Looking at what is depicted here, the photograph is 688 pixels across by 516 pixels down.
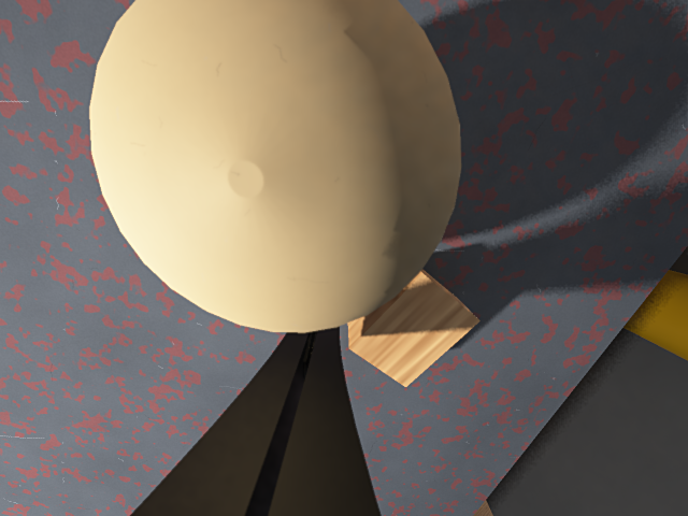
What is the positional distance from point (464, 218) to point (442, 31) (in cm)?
6.0

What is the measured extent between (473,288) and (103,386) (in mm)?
177

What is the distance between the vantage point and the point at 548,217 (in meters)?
0.09

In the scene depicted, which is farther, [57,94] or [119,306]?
[119,306]

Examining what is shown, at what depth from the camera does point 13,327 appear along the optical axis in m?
0.10

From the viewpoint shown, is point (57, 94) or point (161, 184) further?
point (57, 94)

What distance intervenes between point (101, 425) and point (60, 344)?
0.05 meters

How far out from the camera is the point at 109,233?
0.302ft

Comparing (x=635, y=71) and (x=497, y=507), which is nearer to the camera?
(x=635, y=71)

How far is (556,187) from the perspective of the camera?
8.9cm

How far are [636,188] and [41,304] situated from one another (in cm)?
24.2

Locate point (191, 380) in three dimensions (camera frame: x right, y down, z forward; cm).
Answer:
(-7.3, 5.8, 11.4)

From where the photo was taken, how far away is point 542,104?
80 millimetres

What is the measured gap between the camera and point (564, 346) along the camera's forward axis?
110 mm

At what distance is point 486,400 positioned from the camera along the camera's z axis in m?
0.12

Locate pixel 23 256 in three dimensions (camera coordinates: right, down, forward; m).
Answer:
(-0.127, -0.001, 0.094)

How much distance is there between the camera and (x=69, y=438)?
124 millimetres
